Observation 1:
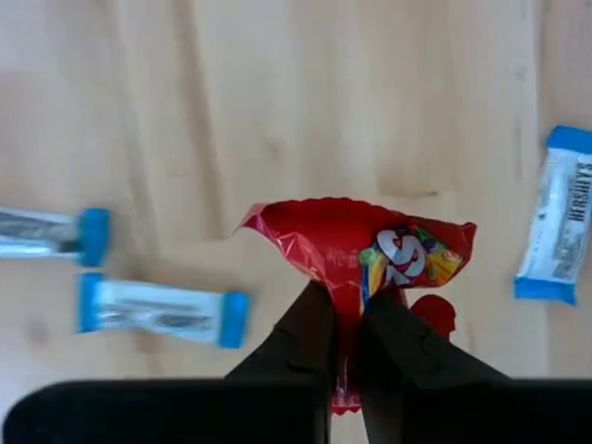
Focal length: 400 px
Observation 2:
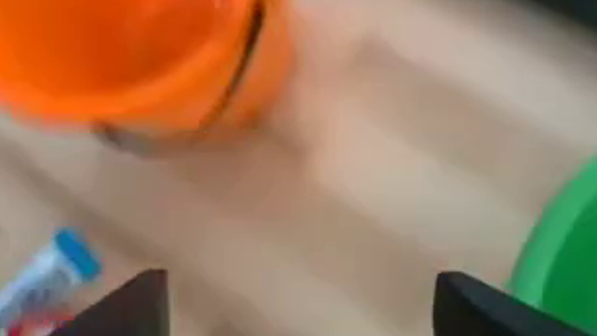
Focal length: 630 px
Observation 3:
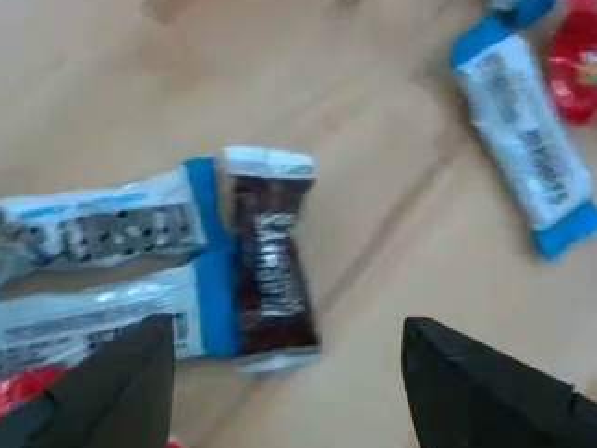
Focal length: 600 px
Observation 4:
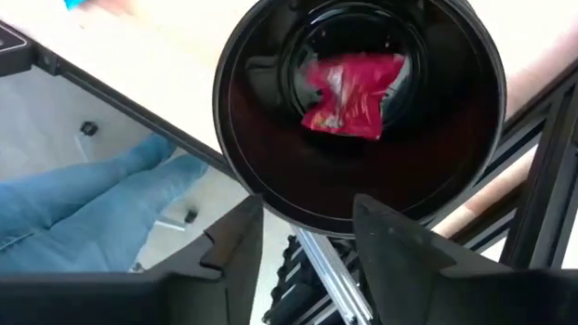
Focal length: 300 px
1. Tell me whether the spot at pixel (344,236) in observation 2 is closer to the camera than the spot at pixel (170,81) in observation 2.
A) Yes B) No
B)
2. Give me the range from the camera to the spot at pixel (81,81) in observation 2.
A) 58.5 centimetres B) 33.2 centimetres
B)
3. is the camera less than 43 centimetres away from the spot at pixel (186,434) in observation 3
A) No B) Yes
B)
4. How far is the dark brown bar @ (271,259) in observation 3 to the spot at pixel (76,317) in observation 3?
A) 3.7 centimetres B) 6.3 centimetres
B)
